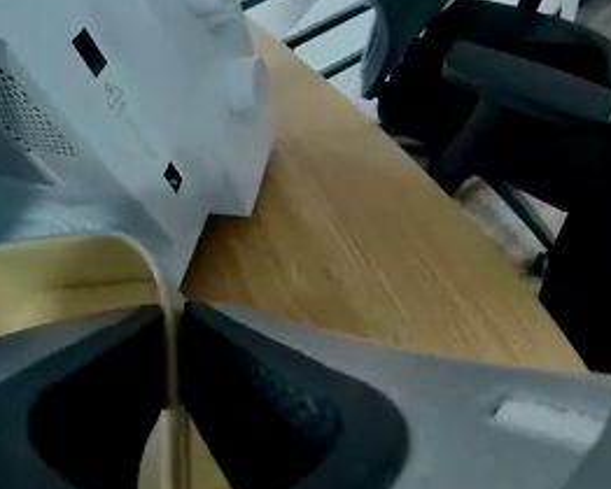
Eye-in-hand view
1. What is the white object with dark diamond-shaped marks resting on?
On the wooden tabletop.
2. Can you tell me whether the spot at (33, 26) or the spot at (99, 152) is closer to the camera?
The spot at (33, 26)
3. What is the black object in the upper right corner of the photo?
It is an office chair with an armrest.
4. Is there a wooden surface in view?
Yes, a wooden surface is in view.
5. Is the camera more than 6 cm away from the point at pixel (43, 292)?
Yes
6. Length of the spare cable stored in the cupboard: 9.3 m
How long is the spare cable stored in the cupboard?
The spare cable is 9.3 m long.
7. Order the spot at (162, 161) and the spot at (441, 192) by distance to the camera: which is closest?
The spot at (162, 161)
